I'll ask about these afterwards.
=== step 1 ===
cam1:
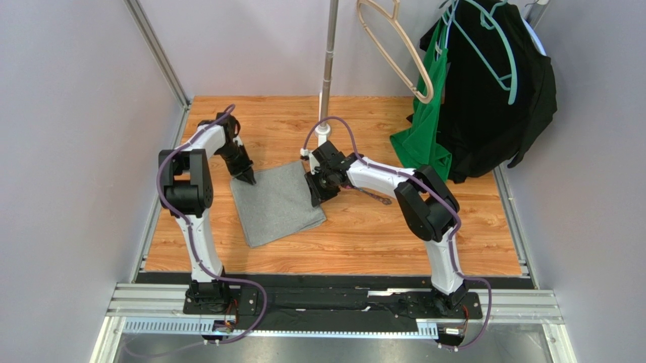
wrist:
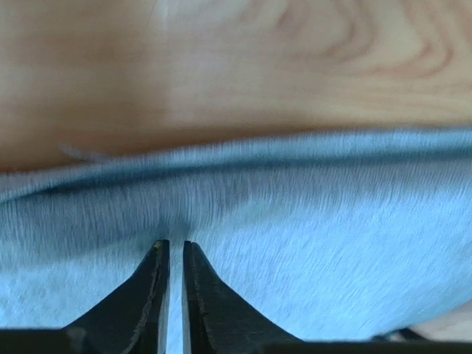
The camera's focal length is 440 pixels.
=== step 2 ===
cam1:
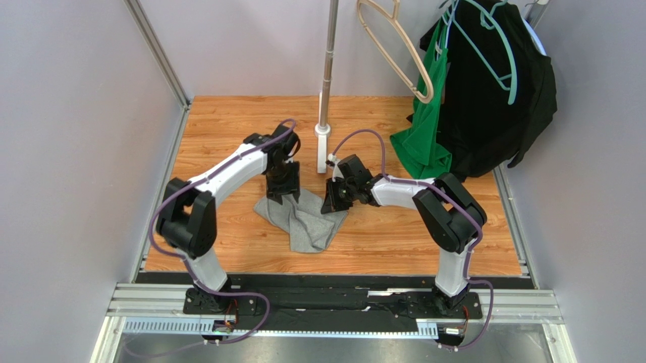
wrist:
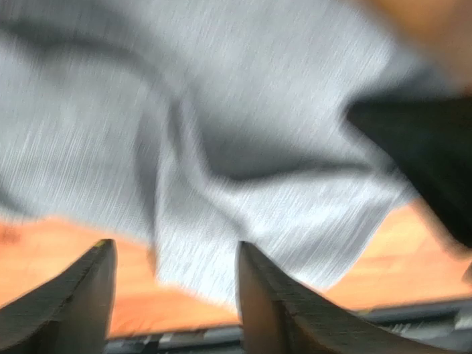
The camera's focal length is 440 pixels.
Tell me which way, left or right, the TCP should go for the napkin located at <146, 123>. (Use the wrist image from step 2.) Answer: Left
